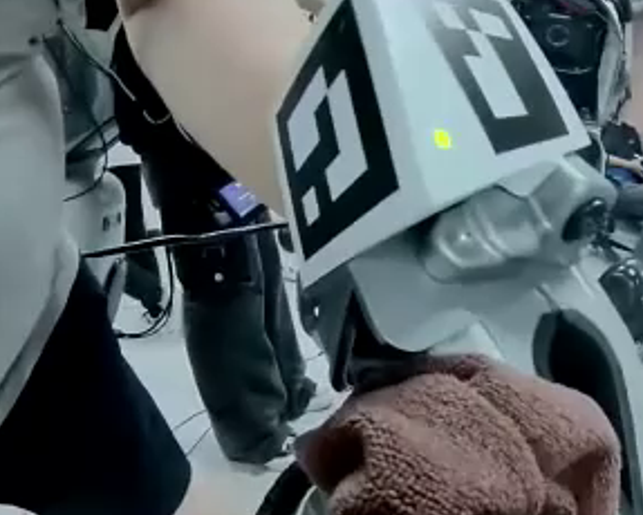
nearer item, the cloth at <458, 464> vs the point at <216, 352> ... cloth at <458, 464>
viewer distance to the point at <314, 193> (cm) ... 9.7
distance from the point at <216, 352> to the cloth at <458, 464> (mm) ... 677
